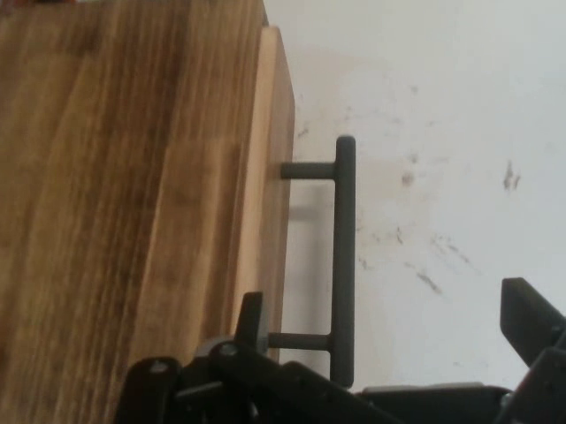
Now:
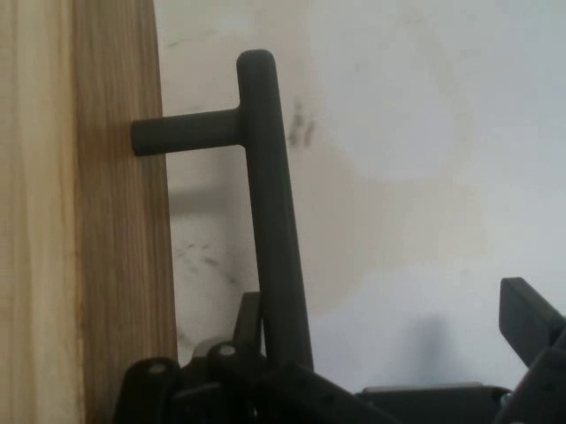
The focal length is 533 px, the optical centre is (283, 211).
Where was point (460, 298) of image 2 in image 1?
out of view
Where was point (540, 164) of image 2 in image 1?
out of view
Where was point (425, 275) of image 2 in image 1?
out of view
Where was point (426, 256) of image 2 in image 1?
out of view
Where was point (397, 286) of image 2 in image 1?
out of view
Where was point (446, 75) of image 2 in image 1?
out of view
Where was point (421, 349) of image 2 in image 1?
out of view
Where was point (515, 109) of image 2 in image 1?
out of view
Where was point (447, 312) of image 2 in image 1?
out of view
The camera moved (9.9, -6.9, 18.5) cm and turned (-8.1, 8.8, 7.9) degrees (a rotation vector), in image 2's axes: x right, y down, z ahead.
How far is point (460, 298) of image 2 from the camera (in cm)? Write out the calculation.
Same point in image 1: out of view, so can't triangulate
Estimated depth ≈ 24.3 cm
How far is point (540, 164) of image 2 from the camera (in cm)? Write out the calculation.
Same point in image 1: out of view, so can't triangulate
Estimated depth ≈ 25.7 cm
